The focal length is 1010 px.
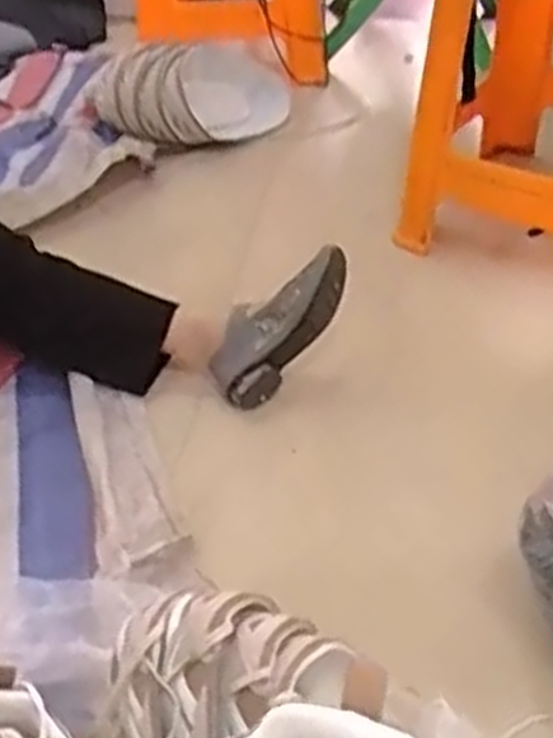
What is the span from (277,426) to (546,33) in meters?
0.856

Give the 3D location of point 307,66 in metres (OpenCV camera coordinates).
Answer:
(0.063, -0.618, 2.071)

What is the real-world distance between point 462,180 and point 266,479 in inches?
24.57

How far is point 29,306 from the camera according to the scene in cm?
128.3

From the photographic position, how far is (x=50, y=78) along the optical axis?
7.125 ft

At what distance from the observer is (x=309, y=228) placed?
71.54 inches

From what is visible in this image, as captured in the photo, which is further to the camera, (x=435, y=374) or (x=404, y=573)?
(x=435, y=374)

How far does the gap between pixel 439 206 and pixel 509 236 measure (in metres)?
0.125

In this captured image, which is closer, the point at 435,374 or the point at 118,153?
the point at 435,374

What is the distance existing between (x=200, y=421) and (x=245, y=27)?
111.4 cm

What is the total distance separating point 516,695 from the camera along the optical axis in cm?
92.2

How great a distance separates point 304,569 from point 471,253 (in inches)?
28.19

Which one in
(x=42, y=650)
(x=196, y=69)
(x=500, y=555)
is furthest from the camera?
(x=196, y=69)

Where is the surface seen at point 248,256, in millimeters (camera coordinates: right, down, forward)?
(-47, -192, 1726)

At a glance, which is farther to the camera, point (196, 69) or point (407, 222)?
point (196, 69)

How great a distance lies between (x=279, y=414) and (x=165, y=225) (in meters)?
0.589

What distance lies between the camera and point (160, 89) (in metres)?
1.819

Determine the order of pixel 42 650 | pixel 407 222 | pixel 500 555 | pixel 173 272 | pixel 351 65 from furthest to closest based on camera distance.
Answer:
pixel 351 65, pixel 173 272, pixel 407 222, pixel 500 555, pixel 42 650

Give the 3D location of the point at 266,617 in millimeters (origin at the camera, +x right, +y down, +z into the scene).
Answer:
(-8, 204, 825)

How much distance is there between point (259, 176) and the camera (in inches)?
71.02

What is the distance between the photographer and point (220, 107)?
6.460ft

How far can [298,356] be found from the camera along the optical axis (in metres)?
1.315

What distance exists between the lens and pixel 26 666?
89.9 cm
